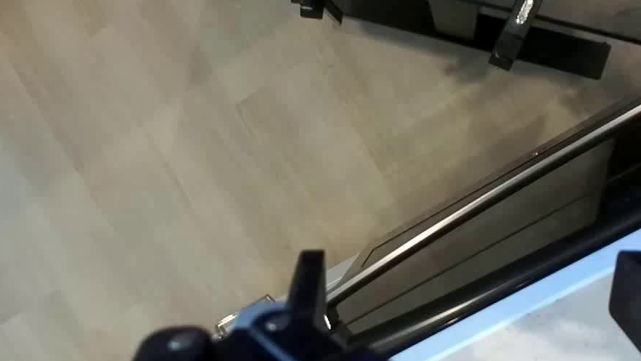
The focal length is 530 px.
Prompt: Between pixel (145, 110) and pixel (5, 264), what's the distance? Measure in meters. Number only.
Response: 0.62

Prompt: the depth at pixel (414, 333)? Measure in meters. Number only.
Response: 0.34

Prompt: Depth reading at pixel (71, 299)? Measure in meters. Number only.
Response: 1.51

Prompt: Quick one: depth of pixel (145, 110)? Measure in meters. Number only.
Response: 1.39

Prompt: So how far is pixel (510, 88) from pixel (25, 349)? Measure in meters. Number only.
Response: 1.48

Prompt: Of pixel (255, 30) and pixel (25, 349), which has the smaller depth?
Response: pixel (255, 30)

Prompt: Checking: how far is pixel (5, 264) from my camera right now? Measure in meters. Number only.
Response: 1.55

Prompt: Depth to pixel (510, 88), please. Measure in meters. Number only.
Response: 1.16

